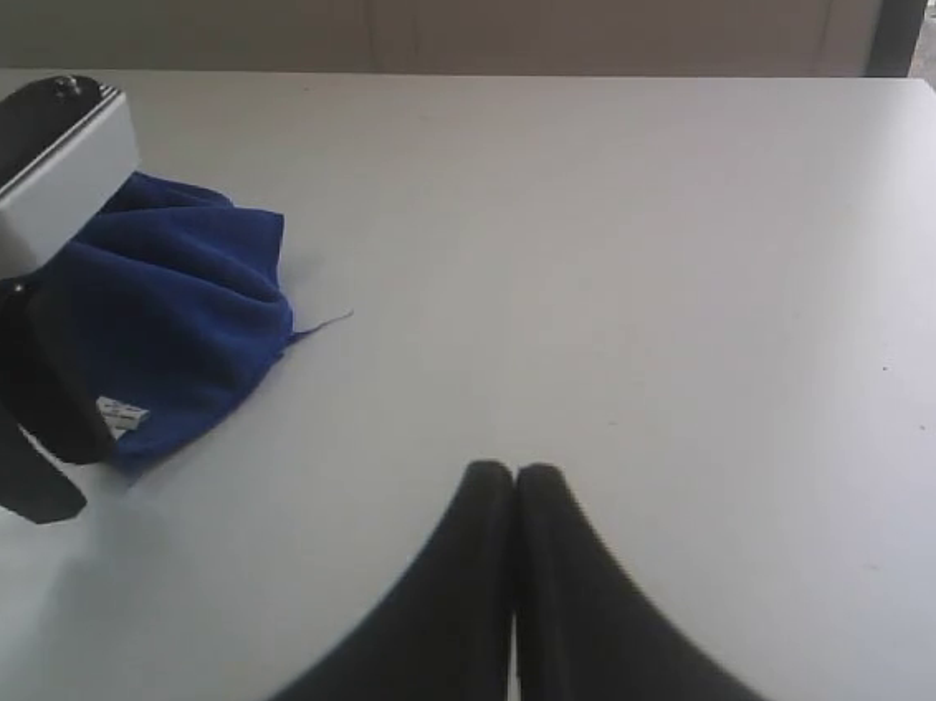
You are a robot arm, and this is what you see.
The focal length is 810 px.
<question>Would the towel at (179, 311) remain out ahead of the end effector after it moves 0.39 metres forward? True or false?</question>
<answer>false</answer>
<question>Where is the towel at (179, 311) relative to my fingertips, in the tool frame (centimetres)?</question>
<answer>14.3 centimetres left, 5.6 centimetres down, 23.9 centimetres forward</answer>
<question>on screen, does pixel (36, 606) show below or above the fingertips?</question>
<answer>below</answer>
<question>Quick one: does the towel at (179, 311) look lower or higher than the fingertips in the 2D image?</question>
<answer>higher</answer>
